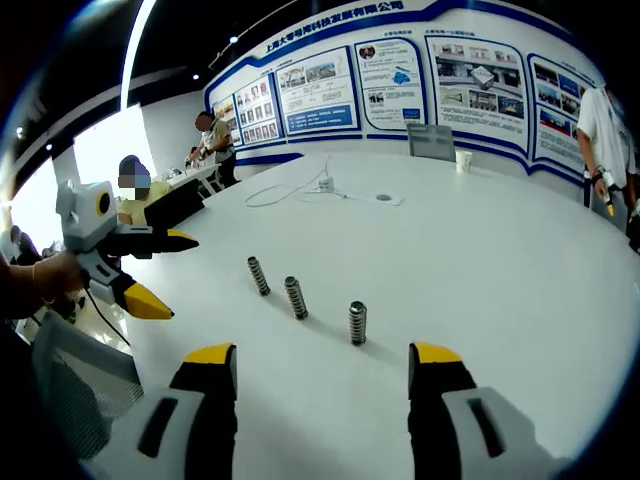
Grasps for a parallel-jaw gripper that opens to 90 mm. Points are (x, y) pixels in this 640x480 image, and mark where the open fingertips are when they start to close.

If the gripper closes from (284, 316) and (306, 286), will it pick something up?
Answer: Yes

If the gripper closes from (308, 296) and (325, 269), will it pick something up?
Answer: No

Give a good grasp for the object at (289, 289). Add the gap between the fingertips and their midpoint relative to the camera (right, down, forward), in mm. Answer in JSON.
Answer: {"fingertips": [[281, 305], [312, 295]], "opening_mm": 36, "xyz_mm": [-29, 58, 225]}

